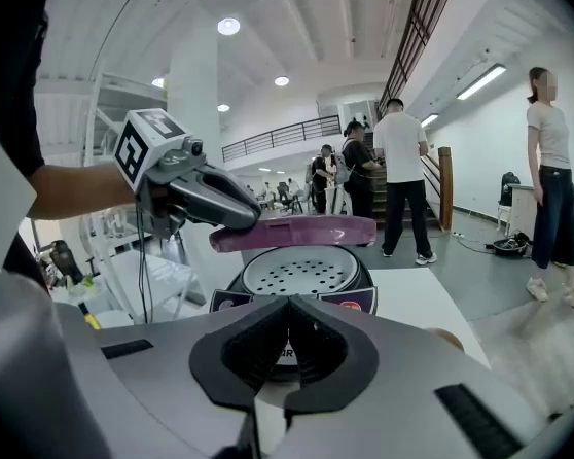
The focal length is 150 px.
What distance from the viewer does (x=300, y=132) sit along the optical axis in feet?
18.990

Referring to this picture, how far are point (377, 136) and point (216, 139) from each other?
4.585ft

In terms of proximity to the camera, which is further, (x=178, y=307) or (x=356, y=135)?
(x=356, y=135)

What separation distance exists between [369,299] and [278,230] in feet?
0.443

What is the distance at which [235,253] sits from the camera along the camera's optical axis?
0.993 meters

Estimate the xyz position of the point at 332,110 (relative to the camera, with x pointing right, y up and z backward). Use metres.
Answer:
(1.930, 5.014, -5.388)

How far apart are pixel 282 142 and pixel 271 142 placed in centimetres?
51.5

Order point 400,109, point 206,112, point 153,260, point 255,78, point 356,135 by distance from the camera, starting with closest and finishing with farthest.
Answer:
1. point 206,112
2. point 400,109
3. point 153,260
4. point 356,135
5. point 255,78

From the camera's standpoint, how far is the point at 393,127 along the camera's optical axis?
1.054 meters

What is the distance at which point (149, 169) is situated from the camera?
0.125 metres

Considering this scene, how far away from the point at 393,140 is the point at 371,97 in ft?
21.256

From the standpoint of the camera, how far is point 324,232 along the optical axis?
0.564 feet

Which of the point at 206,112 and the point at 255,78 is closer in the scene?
the point at 206,112

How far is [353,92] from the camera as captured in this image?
4.828 metres

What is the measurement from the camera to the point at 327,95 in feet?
16.816

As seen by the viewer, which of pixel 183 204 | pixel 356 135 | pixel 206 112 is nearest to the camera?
pixel 183 204

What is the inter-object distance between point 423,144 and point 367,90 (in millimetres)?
6618

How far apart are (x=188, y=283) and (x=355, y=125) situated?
2237 millimetres

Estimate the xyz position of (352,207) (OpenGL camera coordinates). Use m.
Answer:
(0.824, 0.275, -1.853)

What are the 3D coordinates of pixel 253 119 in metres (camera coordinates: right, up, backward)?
(-1.526, 4.910, -5.975)

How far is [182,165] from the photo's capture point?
0.154 meters

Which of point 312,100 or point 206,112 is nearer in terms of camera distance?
point 206,112

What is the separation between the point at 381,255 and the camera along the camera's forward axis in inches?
63.15
